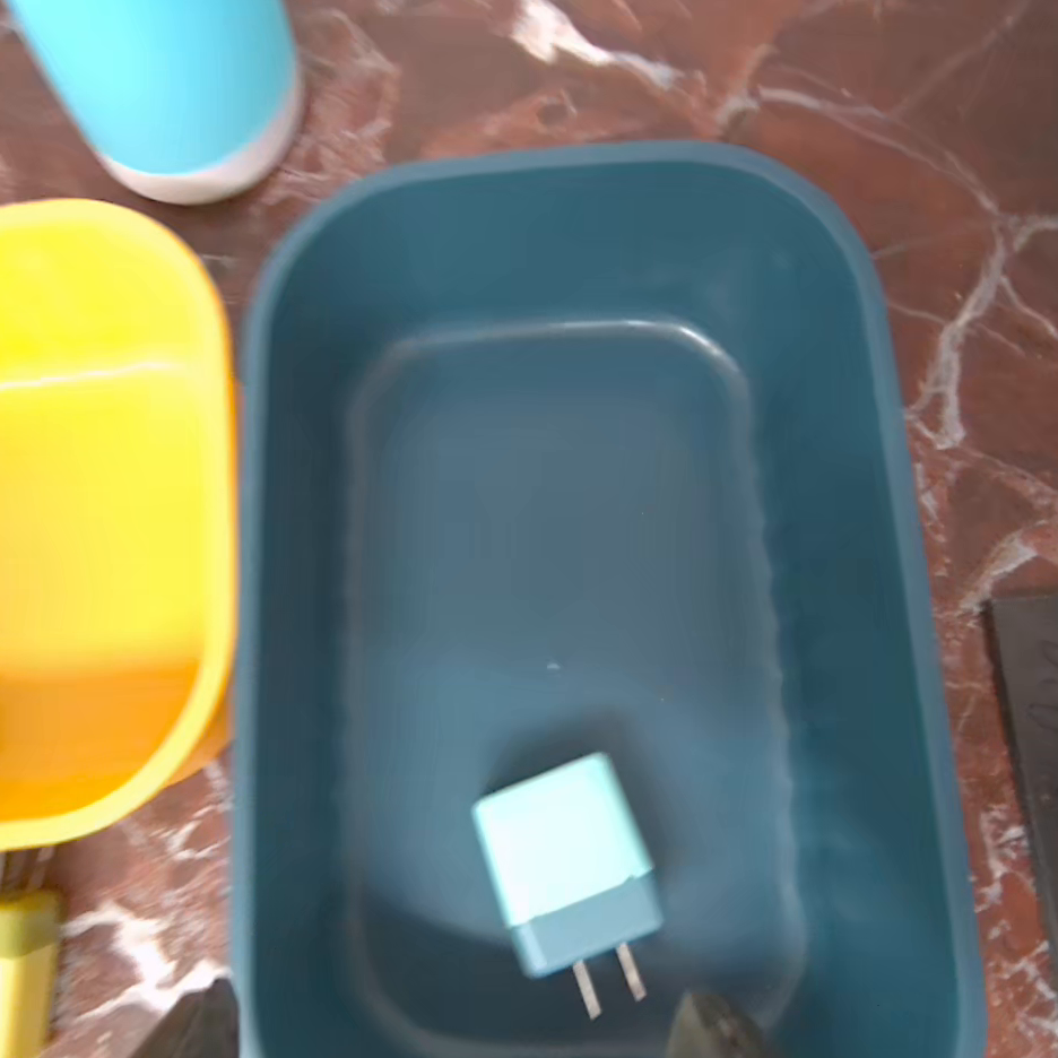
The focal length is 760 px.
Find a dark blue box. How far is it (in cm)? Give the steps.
Location: (904, 496)
Edges: (236, 737), (939, 671)
Apparent size = sqrt((939 - 236)^2 + (737 - 671)^2) = 706 px
Physical size: about 16.4 cm
Depth = focal length * physical size / apparent size = 760 * 16.4 / 706 = 17.7 cm
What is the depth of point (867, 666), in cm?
19.4
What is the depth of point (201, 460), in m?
0.264
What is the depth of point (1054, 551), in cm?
24.2
